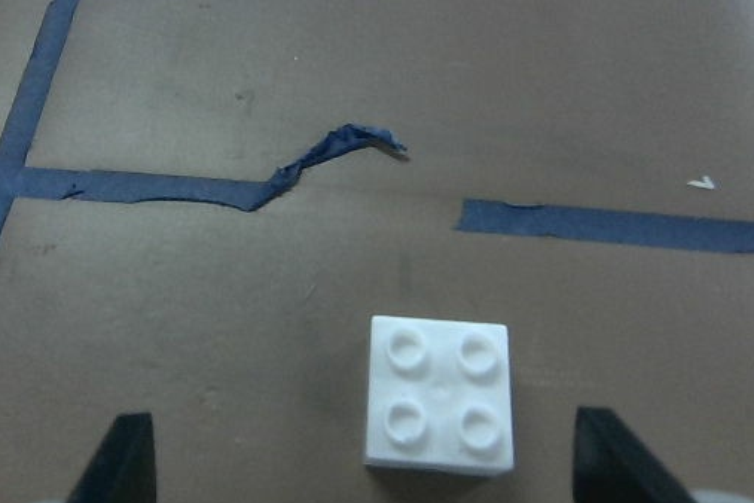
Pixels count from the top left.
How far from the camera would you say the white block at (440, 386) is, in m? 0.156 m.
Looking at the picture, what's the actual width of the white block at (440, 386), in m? 0.031 m.
